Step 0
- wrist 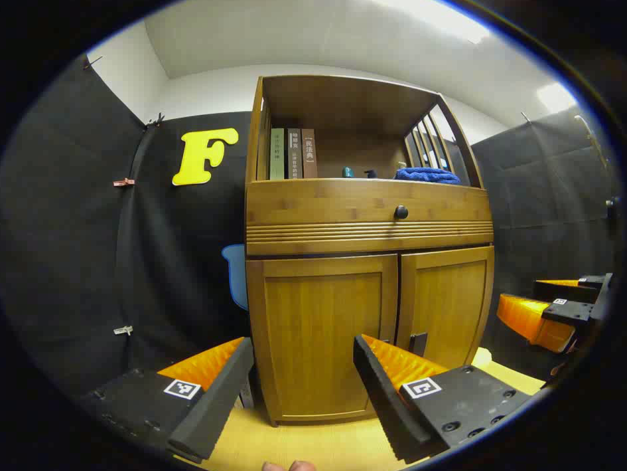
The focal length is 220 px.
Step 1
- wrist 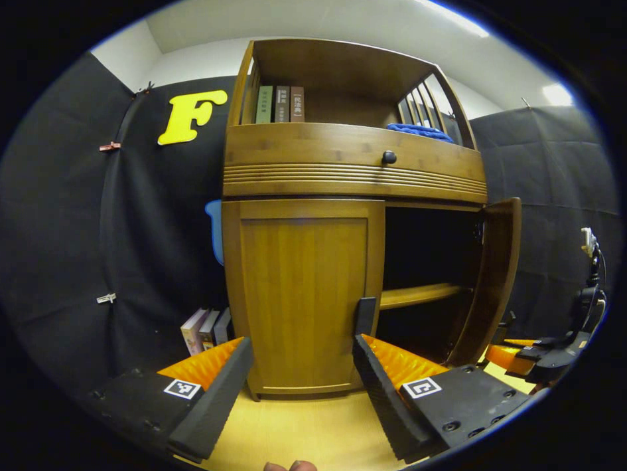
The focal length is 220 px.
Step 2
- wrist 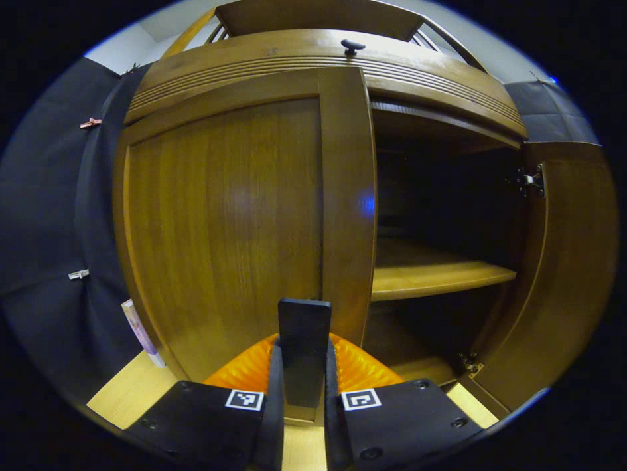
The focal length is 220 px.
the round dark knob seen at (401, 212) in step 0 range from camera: 36.1 centimetres
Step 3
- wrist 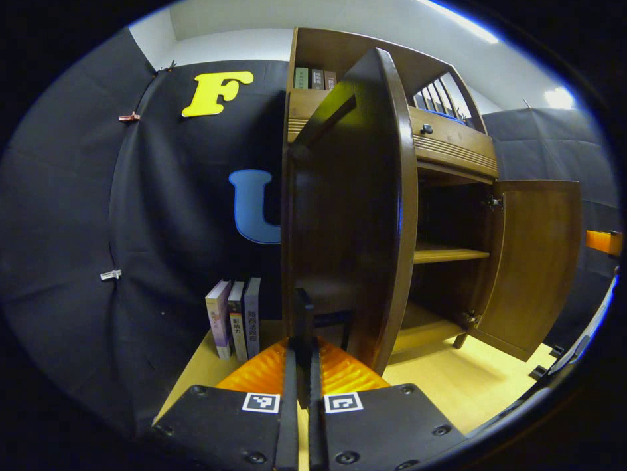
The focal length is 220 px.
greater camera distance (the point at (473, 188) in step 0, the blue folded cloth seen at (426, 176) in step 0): the blue folded cloth seen at (426, 176) in step 0
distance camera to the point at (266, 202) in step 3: 72.2 centimetres
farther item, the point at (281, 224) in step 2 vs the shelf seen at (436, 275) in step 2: the shelf seen at (436, 275) in step 2
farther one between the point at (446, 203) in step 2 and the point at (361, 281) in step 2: the point at (446, 203) in step 2
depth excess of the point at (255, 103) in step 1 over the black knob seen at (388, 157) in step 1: 17.0 centimetres
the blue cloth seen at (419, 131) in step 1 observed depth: 42.9 centimetres
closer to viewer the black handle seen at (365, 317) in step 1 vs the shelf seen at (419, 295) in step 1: the black handle
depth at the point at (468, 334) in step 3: 47.1 centimetres
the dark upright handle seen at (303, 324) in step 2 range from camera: 10.9 centimetres
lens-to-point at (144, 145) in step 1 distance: 59.4 centimetres
